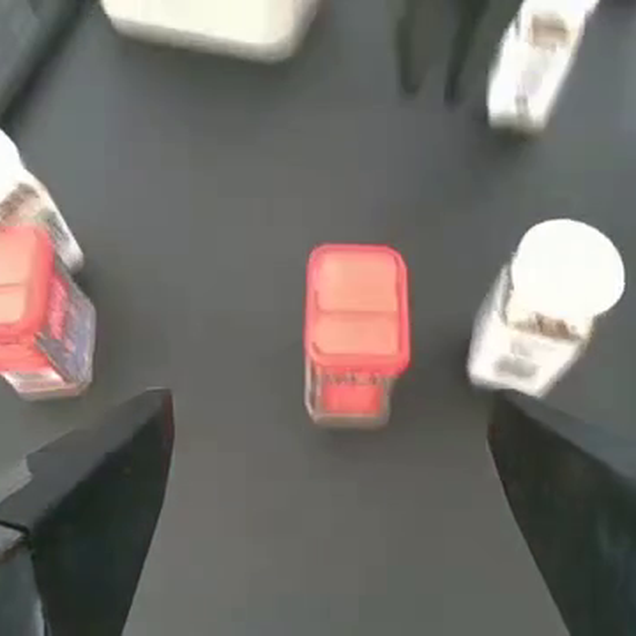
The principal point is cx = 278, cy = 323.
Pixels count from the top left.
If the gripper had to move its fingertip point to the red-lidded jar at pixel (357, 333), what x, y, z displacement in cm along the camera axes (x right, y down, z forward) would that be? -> 2.7, -1.5, 15.6
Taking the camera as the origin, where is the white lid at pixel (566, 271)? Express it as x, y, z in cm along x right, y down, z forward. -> 12.8, -2.4, 25.4
